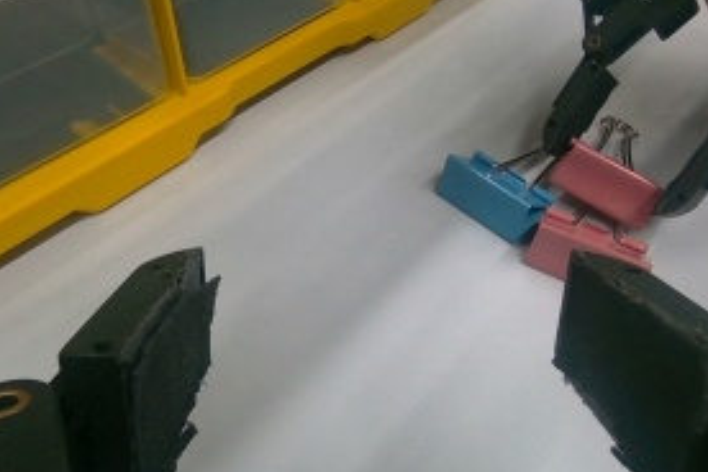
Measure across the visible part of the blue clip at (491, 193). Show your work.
Actual span ≈ 2.3 cm
Edge pixels: (475, 217), (507, 170)
Span in the image = √((507 − 475)² + (217 − 170)²) = 57 px
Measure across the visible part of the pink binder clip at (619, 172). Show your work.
Actual span ≈ 3.7 cm
Edge pixels: (574, 144), (657, 195)
Span in the image = √((657 − 574)² + (195 − 144)²) = 97 px
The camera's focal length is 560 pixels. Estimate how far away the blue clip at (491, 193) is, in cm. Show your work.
Distance = focal length × actual span ÷ span in the image = 560 × 2.3 ÷ 57 = 22.6 cm
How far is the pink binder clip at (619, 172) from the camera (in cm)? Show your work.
Distance = focal length × actual span ÷ span in the image = 560 × 3.7 ÷ 97 = 21.4 cm
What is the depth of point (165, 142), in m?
0.243
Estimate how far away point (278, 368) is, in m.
0.194
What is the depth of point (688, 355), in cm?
7.0
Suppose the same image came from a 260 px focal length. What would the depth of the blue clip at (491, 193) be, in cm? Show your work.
Distance = focal length × actual span ÷ span in the image = 260 × 2.3 ÷ 57 = 10.5 cm
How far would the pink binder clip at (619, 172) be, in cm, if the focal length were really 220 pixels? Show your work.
Distance = focal length × actual span ÷ span in the image = 220 × 3.7 ÷ 97 = 8.4 cm
